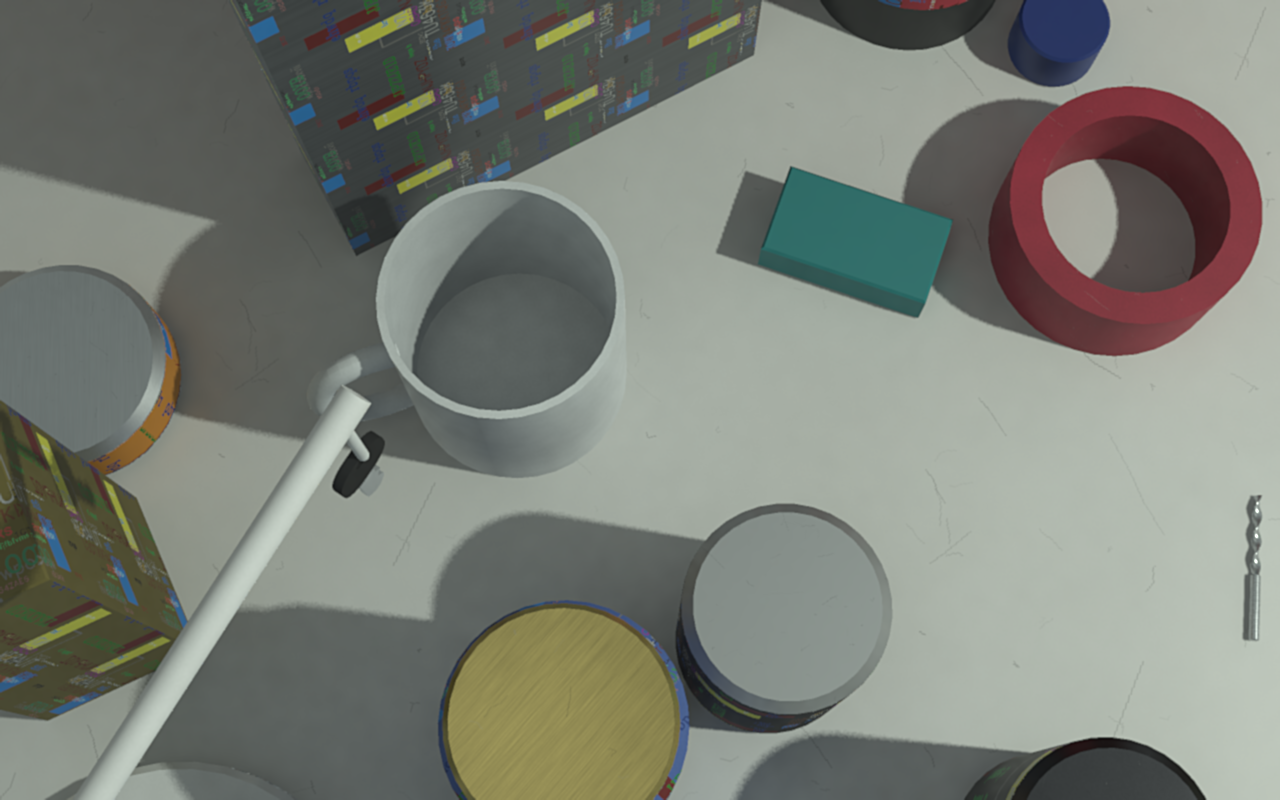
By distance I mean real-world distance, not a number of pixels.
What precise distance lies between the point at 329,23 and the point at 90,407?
0.729 ft

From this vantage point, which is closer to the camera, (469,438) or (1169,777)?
(1169,777)

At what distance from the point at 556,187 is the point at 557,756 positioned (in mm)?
283

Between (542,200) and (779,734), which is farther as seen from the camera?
(779,734)

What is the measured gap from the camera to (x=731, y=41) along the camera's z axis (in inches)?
30.50

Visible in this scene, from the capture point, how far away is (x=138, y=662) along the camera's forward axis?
0.708m

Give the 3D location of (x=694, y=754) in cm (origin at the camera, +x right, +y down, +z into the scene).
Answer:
(2.2, 14.2, 73.0)

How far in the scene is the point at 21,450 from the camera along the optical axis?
0.590 metres

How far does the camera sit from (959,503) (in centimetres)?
75.5

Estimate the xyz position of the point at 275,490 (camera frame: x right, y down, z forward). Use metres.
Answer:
(-0.096, 0.024, 0.478)

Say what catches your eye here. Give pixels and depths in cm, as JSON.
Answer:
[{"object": "block", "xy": [855, 242], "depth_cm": 75.8}, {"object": "key", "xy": [361, 470], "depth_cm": 53.0}]

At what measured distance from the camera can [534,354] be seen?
0.766 metres

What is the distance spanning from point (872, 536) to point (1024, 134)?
0.191 metres

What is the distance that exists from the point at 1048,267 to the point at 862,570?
16.9 cm

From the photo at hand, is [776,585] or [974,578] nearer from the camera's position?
[776,585]

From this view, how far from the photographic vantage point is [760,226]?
784mm

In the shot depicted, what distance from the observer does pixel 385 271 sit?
0.668m

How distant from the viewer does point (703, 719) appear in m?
0.733
